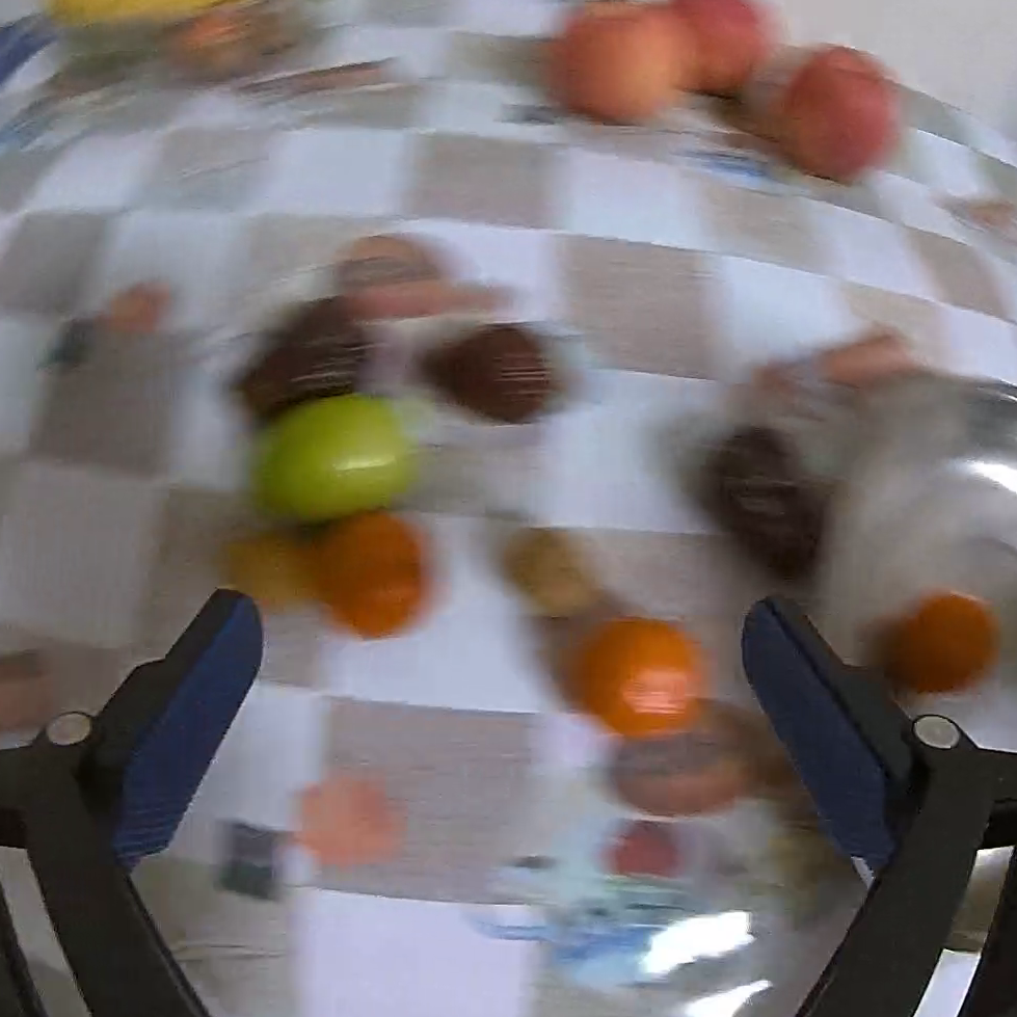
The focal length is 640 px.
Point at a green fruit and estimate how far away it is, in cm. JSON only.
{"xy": [338, 455], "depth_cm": 17.8}
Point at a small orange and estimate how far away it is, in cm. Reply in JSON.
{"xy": [638, 671], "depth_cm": 15.9}
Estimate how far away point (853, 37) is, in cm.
37.0
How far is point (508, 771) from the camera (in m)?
0.17
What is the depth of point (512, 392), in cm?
20.1
